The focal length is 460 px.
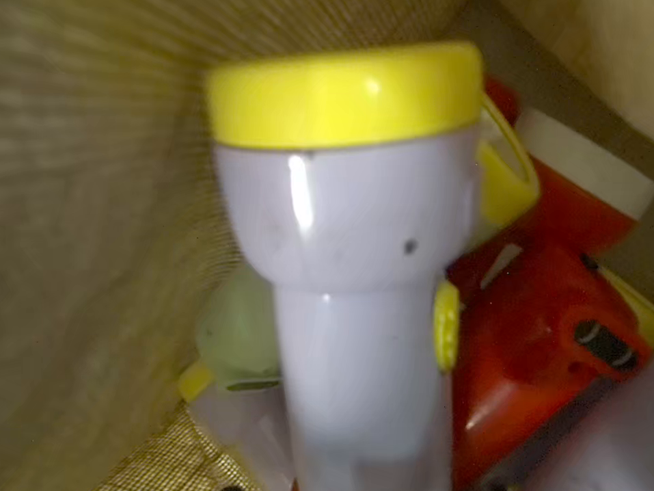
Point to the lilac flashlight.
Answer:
[355, 251]

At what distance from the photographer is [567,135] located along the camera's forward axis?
0.126 m

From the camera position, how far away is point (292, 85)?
0.065m

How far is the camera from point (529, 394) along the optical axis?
110mm

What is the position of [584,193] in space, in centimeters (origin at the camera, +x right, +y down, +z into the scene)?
(7.4, -1.4, 12.6)

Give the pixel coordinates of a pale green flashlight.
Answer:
(236, 329)

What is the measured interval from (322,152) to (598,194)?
9.7 cm

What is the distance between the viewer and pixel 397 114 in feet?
0.217

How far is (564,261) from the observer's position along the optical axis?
0.373 ft

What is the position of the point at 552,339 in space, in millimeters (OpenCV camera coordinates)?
(54, 21, 105)

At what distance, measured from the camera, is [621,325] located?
0.340 feet

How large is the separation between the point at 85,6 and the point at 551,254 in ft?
0.356

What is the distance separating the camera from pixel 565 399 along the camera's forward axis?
0.361ft

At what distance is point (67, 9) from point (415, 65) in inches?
1.65

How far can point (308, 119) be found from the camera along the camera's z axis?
0.218 feet

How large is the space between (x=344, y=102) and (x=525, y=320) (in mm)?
75
